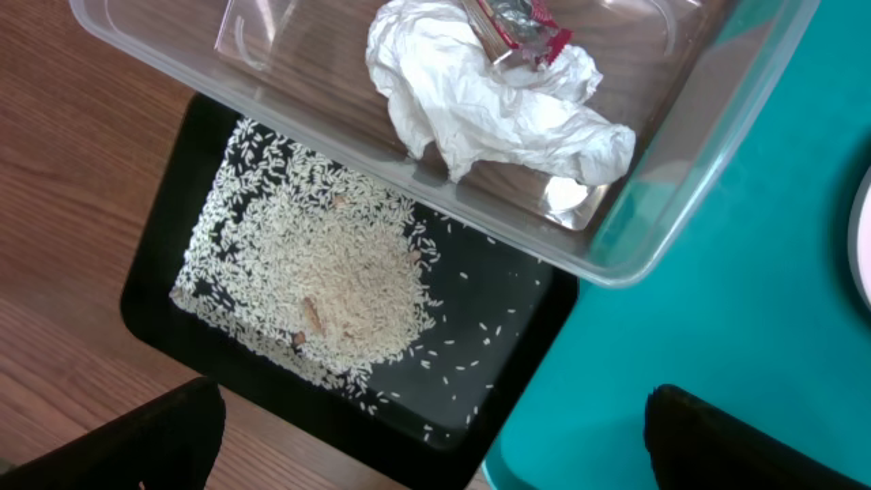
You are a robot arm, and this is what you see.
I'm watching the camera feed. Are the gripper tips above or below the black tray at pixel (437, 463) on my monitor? Above
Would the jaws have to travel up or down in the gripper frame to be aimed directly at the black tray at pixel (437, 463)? Down
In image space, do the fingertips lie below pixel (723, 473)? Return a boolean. False
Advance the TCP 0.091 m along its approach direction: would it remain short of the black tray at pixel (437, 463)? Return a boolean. True
